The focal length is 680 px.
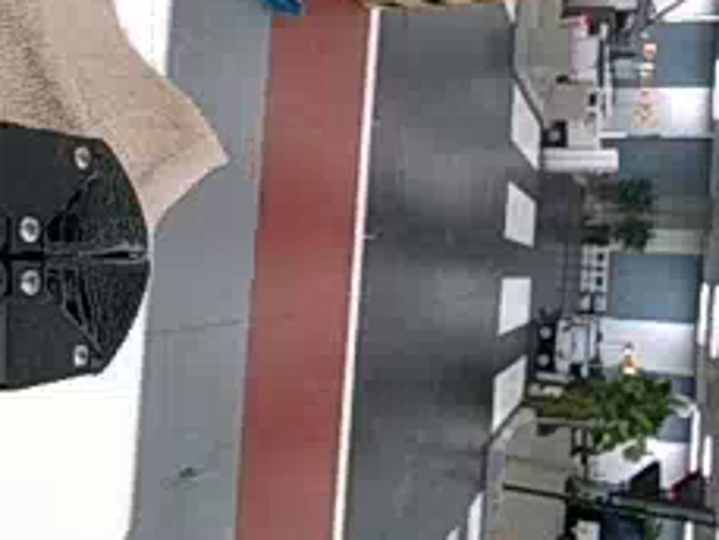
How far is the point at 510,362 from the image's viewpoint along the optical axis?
23.442 ft

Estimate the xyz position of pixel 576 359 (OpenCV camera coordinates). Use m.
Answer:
(2.858, 1.175, 8.923)

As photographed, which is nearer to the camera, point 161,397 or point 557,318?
point 161,397

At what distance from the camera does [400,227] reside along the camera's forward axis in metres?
3.669

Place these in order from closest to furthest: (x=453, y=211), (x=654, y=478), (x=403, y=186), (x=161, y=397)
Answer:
(x=161, y=397) < (x=403, y=186) < (x=453, y=211) < (x=654, y=478)

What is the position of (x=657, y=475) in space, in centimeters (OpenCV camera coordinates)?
(257.5, 177.2, 583.0)

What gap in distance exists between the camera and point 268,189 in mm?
2329

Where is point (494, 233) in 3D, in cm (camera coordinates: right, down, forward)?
(120.5, -32.3, 603.3)

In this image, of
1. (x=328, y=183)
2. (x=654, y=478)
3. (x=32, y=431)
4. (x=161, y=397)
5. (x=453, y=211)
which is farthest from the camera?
(x=654, y=478)

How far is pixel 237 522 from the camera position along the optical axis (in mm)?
2288

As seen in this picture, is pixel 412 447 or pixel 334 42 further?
pixel 412 447

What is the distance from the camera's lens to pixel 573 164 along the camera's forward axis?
8692mm

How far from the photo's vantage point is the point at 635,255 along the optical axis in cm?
1443.1

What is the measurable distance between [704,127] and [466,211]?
32.529ft

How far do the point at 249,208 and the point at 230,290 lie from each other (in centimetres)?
27.2

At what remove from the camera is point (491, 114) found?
5541 millimetres

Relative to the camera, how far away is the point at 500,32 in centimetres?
567.8

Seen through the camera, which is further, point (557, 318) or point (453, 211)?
point (557, 318)

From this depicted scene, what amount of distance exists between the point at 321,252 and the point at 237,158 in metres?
0.761

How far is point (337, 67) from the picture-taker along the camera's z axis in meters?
2.761

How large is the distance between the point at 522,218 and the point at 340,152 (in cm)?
477.7

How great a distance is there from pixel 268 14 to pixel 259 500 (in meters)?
1.665

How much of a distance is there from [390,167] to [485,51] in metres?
2.277
